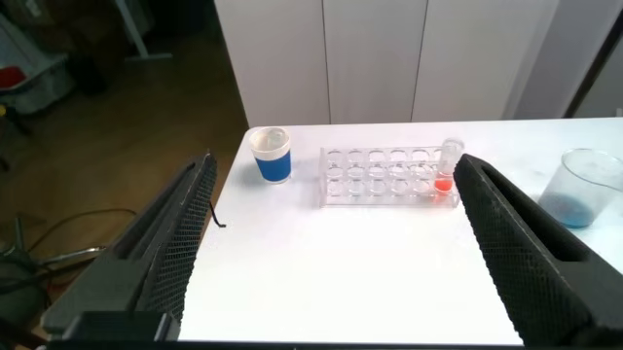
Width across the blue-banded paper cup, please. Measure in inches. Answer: My estimate is 2.5 inches.
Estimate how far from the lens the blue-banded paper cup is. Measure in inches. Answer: About 23.5 inches from the camera.
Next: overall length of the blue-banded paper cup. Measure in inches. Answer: My estimate is 4.2 inches.
